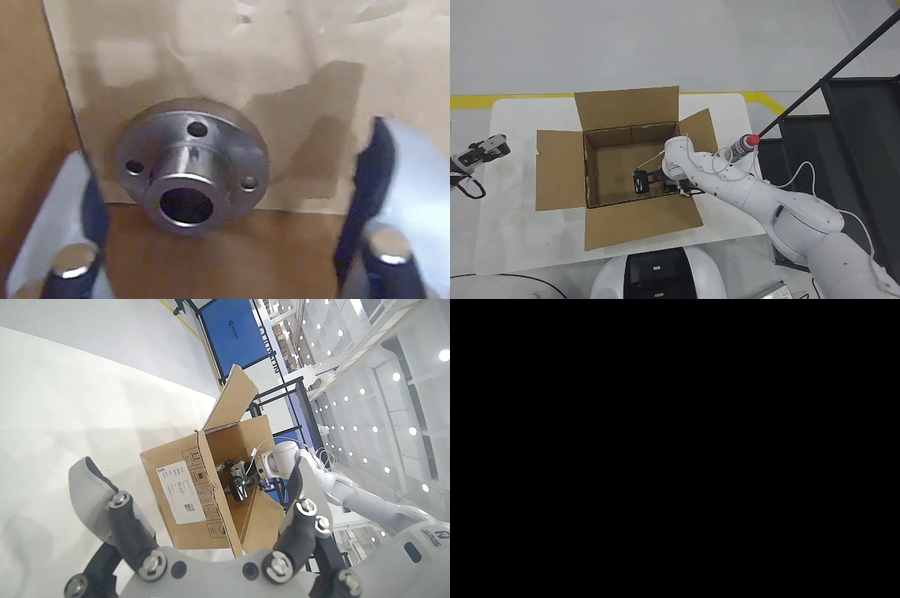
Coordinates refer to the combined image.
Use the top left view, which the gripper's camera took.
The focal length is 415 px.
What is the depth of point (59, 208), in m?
0.10
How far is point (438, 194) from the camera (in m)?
0.10
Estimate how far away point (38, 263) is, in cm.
9.0
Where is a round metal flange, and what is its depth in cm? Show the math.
Pixel: (192, 176)
Endpoints: (163, 103), (222, 224)
Apparent span = sqrt((222 - 163)**2 + (224 - 103)**2) = 135 px
Actual span ~ 5.0 cm
Distance = focal length * actual span / apparent span = 415 * 5.0 / 135 = 15.4 cm
